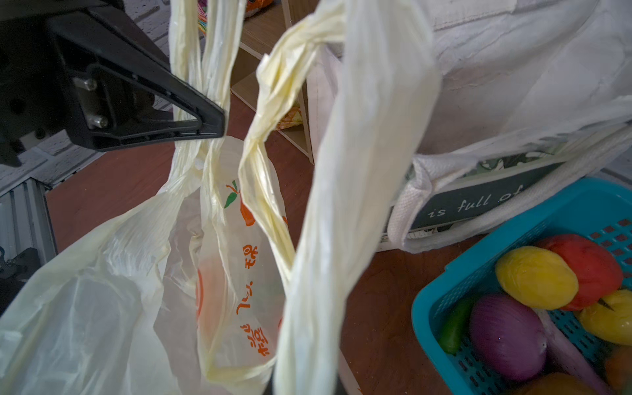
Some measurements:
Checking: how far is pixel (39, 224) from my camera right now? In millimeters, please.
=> I'd estimate 462 millimeters.
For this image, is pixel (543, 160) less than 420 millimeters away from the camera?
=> Yes
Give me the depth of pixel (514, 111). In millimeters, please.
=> Approximately 305 millimeters.
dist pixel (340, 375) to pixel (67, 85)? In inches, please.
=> approx 13.5 inches
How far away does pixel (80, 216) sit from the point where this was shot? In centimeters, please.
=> Roughly 46.0 centimeters.
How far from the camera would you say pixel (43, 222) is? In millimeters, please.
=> 466 millimeters from the camera.
